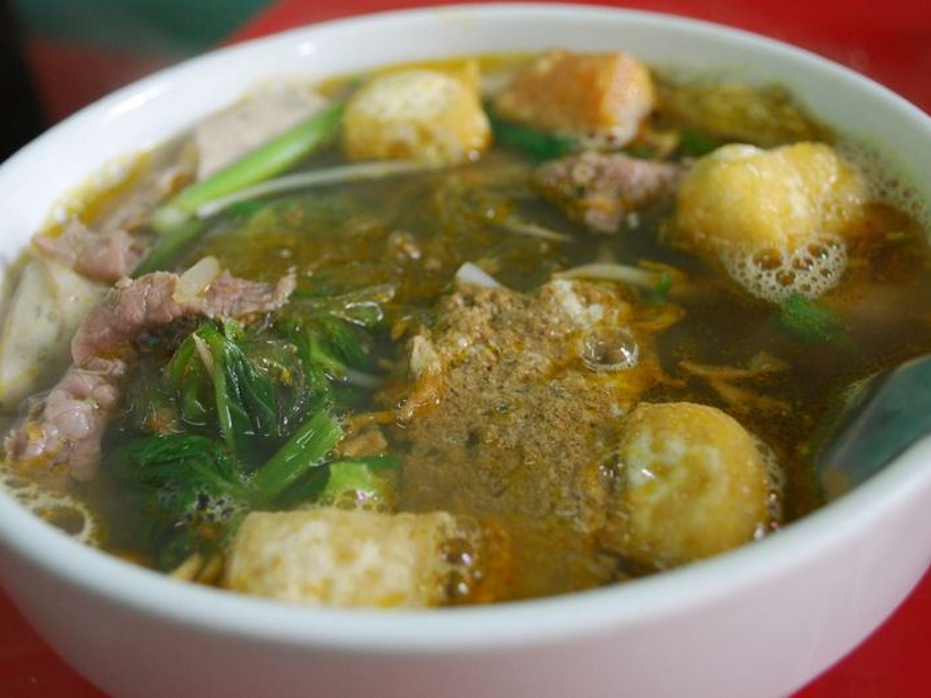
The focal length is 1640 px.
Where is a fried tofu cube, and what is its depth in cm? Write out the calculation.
Position in the image: (351, 558)
Edges: (229, 558), (470, 558)
Span in pixels = 470 − 229 = 241 px
True span ≈ 3.9 cm
Distance from the camera = focal length × true span ÷ span in pixels = 1640 × 3.9 ÷ 241 = 26.5 cm
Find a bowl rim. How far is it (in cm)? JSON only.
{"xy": [435, 623], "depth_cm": 23.6}
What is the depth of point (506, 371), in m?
0.321
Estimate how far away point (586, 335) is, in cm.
32.9
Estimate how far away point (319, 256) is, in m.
0.368
